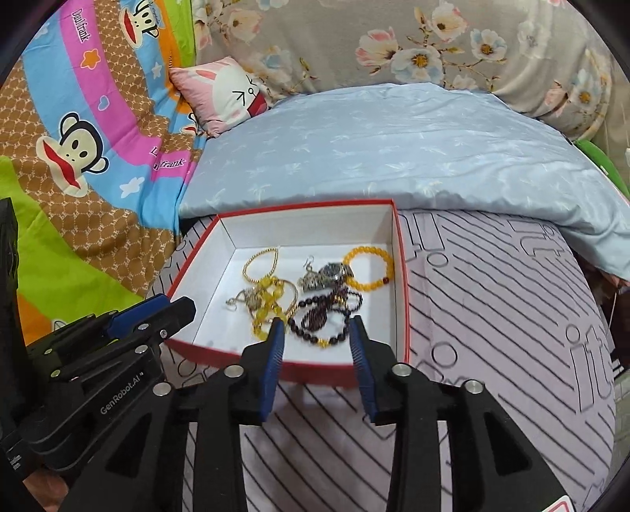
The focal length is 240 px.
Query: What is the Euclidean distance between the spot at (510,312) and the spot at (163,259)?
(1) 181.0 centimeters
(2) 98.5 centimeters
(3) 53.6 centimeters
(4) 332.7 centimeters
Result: (3)
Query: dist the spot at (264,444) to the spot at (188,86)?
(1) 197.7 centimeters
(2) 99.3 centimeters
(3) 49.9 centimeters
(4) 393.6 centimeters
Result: (2)
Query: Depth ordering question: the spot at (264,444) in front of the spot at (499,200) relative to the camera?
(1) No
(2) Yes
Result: (2)
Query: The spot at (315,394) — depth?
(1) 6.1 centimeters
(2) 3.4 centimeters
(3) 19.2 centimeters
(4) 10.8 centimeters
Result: (3)
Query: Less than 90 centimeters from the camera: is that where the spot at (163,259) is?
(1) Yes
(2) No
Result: (1)
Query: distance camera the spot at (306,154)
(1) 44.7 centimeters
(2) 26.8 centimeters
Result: (1)
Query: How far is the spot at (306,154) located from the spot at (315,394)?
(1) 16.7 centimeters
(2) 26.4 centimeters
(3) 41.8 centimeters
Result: (3)
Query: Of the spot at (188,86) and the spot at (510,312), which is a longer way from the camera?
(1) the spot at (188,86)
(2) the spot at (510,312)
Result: (1)
